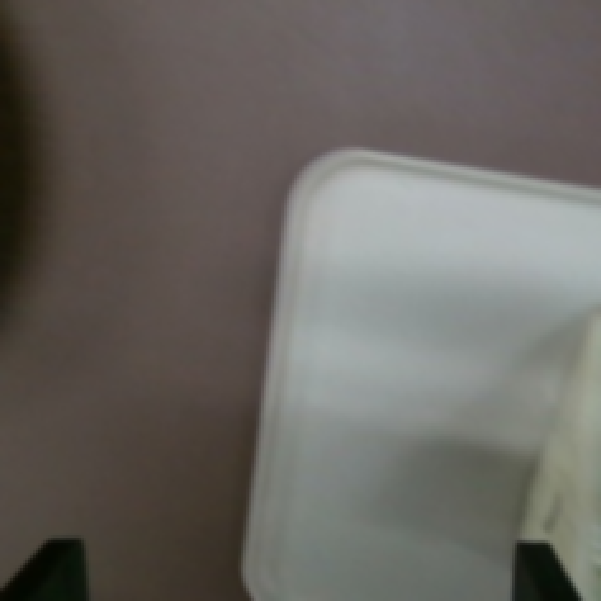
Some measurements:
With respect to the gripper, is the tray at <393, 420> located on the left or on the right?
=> right
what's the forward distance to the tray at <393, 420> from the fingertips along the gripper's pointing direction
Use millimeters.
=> 211
